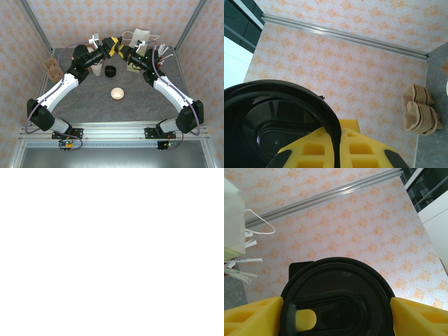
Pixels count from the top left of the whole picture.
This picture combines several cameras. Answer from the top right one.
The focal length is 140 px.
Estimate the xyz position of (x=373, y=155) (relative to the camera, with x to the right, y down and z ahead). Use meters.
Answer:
(0.016, 0.032, 0.059)

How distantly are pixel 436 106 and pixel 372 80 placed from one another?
1.018 ft

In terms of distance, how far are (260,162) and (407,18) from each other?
647 millimetres

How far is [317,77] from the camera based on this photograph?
29.45 inches

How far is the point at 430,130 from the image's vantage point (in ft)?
1.640

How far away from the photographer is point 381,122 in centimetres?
71.7

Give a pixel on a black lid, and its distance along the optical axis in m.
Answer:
[276,115], 0.101 m

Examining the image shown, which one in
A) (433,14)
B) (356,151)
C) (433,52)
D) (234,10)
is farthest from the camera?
(234,10)

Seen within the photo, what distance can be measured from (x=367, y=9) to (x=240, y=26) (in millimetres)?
2337

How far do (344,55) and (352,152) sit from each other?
2.391ft

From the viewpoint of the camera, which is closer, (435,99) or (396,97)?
(435,99)

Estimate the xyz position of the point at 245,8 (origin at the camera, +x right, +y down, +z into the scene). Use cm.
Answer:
(-132.9, -107.9, 196.0)

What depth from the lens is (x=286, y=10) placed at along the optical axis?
698 mm

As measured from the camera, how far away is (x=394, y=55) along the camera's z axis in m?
0.779

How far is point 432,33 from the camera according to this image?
0.594m

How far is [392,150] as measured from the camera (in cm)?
6.4

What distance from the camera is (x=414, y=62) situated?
2.544 feet

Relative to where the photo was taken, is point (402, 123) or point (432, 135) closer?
point (432, 135)
